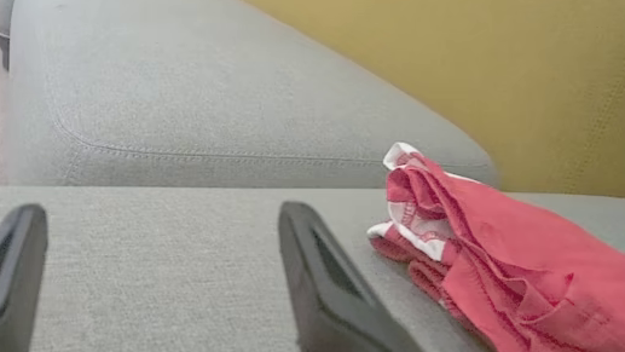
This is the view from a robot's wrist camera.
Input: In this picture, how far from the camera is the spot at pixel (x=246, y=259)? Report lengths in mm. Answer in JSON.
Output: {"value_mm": 329}
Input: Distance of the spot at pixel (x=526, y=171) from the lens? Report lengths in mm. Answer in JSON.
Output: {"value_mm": 824}
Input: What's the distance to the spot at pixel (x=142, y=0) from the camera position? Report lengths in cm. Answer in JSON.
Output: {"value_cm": 104.8}
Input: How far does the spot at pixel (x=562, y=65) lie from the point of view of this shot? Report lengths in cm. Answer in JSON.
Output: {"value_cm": 79.0}
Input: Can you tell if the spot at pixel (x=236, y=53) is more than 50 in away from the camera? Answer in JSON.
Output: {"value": false}
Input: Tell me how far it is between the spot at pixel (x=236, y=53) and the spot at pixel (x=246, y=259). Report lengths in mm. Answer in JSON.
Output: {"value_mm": 534}
